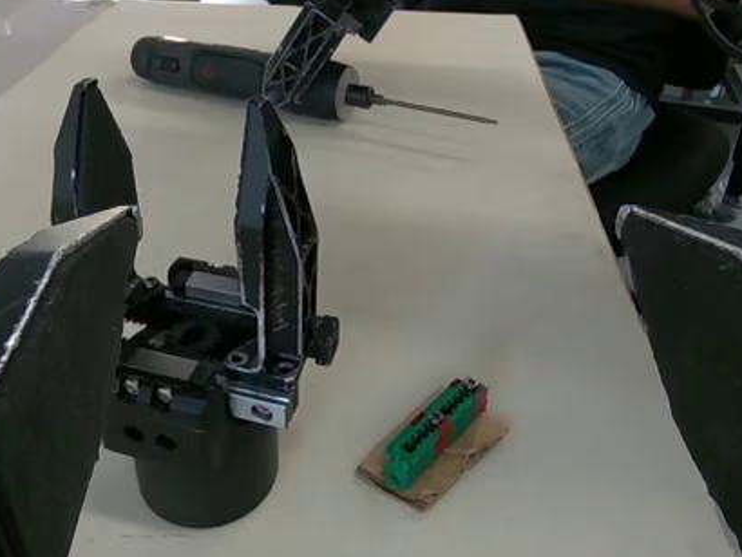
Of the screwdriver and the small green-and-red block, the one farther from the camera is the screwdriver.
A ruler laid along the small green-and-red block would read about 47 millimetres.
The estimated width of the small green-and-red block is 15 millimetres.
